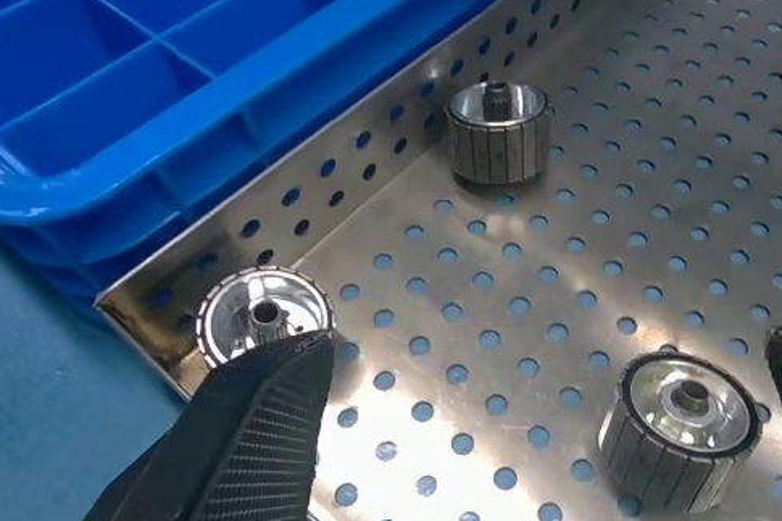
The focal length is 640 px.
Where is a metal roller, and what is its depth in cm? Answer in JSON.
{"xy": [678, 437], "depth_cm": 16.1}
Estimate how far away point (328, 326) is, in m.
0.185
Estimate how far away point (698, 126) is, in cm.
26.5
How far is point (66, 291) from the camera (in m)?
0.186
